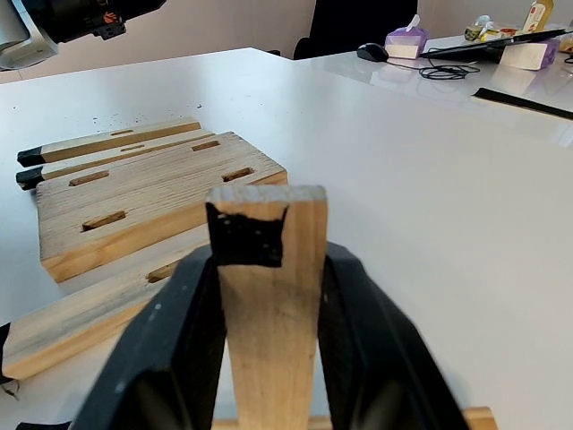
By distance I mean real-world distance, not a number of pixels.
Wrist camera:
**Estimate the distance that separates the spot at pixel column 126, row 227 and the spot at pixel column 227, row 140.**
18.4 cm

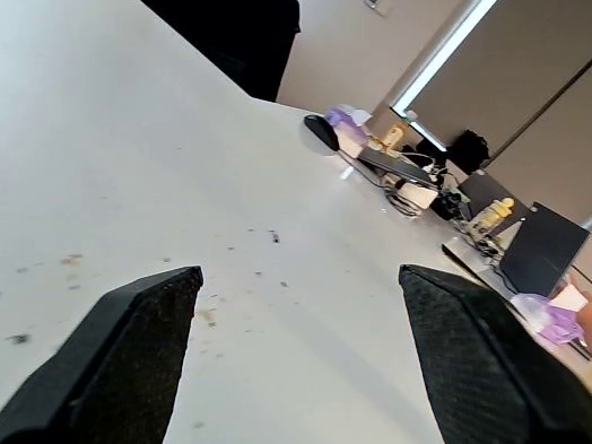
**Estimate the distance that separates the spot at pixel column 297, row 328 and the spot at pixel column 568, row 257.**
91.8 cm

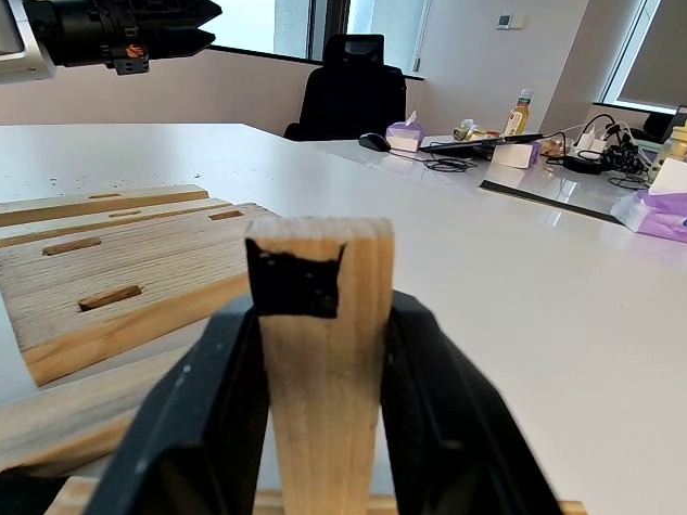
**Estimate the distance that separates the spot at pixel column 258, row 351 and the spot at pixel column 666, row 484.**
21.5 cm

